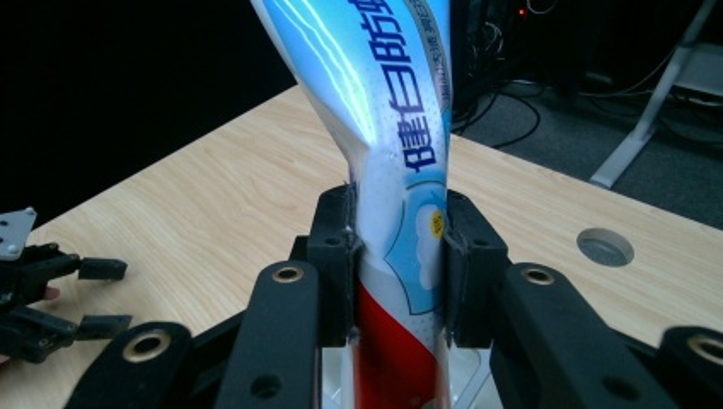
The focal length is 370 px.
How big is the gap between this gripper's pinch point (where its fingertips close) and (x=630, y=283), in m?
0.33

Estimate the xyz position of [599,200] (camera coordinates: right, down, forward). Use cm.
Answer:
(26.4, -0.4, 40.7)

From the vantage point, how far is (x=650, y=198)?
48.37 inches

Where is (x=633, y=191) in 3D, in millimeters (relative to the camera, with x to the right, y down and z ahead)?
(931, -43, 1257)

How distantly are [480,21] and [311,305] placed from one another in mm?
1784

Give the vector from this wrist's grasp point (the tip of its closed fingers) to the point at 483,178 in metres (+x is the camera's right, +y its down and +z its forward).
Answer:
(0.141, -0.038, 0.340)

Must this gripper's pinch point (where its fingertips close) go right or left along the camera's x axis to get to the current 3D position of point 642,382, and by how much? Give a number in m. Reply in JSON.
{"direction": "right", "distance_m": 0.028}

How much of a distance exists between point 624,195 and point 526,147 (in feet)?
1.26

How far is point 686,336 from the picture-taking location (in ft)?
0.20

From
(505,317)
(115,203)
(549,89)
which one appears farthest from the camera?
(549,89)

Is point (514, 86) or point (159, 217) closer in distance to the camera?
point (159, 217)

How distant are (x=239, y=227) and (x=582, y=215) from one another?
1.253 feet

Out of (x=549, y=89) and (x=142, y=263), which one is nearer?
(x=142, y=263)

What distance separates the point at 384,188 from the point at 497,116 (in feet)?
5.68

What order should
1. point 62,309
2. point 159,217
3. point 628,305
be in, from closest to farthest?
point 628,305
point 62,309
point 159,217

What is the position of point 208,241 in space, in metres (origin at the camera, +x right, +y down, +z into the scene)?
(-0.174, 0.042, 0.424)

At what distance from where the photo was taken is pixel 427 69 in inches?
3.13

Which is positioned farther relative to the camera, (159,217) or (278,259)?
(159,217)

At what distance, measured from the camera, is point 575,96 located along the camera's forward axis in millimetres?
1530

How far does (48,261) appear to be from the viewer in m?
0.35

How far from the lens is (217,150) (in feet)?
1.82

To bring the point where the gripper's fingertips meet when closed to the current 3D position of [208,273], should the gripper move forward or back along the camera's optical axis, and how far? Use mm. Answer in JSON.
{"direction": "forward", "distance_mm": 279}

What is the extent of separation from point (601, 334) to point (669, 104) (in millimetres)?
2053

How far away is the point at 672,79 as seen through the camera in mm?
1248

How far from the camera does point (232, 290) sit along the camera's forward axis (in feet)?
1.22

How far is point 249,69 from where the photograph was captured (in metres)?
0.82

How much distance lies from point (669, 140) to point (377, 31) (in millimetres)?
1815
